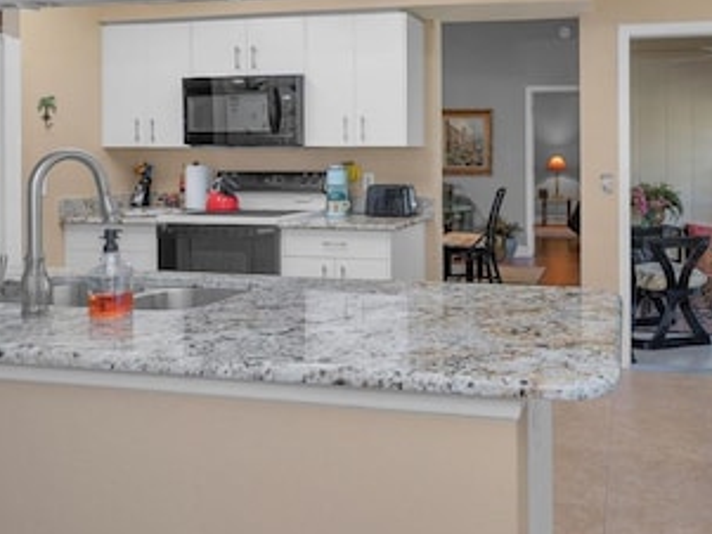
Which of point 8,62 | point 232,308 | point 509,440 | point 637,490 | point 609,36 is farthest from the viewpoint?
point 609,36

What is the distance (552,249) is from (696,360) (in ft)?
15.2

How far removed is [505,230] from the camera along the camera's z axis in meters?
8.52

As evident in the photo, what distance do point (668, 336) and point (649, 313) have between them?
224 mm

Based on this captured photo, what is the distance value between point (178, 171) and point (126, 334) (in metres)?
3.69

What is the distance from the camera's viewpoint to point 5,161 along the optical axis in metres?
4.06

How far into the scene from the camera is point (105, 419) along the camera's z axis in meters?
1.69

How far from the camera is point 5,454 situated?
1789 millimetres

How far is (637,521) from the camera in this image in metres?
2.60

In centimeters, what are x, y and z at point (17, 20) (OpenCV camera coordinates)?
(-195, -147, 483)

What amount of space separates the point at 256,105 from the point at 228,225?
70cm

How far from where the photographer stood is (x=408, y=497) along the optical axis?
145cm

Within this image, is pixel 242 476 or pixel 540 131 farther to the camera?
pixel 540 131

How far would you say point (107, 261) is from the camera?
1963 mm

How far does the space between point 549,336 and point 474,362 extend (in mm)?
238

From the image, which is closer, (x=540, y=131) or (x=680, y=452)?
(x=680, y=452)

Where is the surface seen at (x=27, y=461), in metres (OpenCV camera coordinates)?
(-0.66, 0.39, 1.77)

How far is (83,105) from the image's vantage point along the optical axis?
520cm

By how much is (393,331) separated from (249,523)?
0.45m

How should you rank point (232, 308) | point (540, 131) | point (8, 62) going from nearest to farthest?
point (232, 308), point (8, 62), point (540, 131)

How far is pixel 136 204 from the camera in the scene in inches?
204

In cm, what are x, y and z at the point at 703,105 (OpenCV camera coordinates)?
(230, -107, 474)
